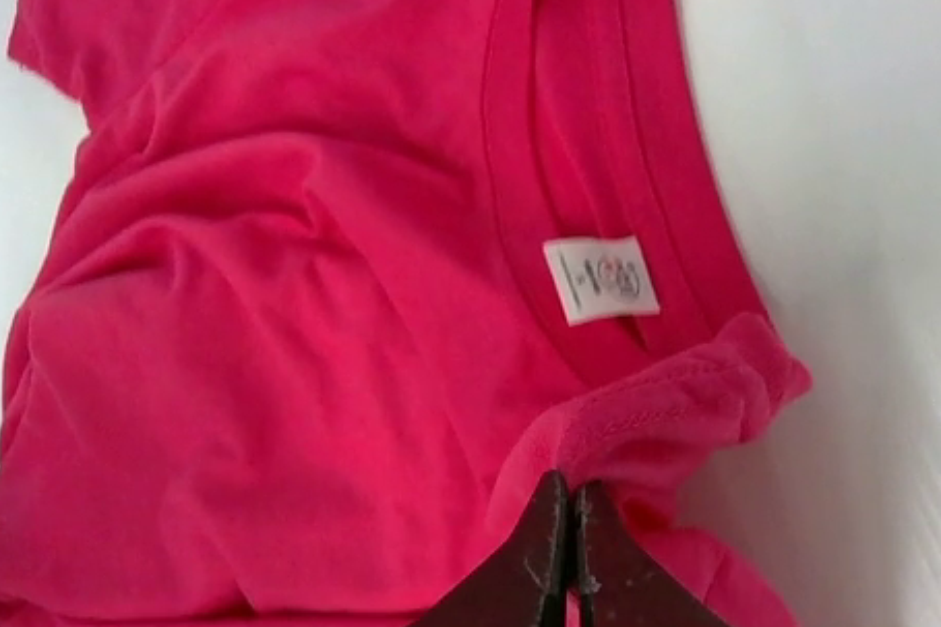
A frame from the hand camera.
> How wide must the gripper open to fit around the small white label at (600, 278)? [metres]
0.029 m
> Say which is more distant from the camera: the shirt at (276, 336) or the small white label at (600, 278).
the shirt
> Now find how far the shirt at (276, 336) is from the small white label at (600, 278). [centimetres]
13.5 cm
